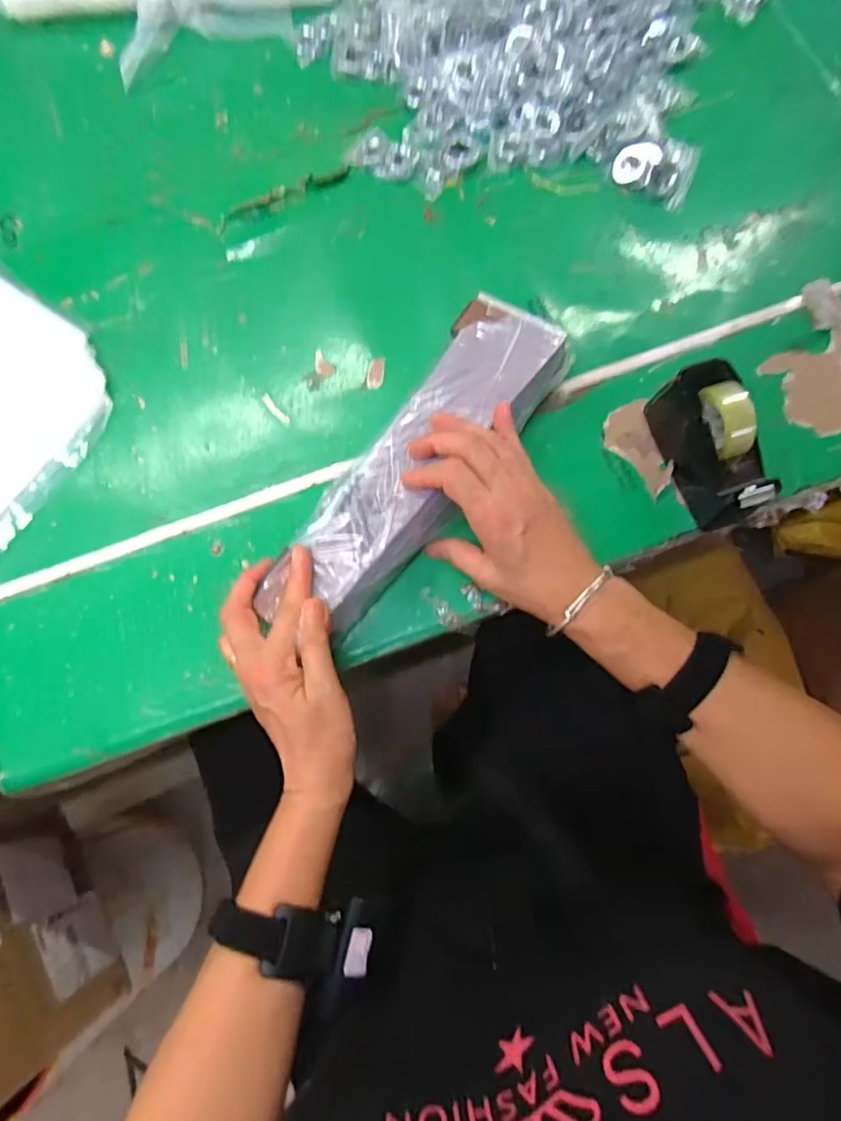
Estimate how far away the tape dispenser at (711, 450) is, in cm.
44.6
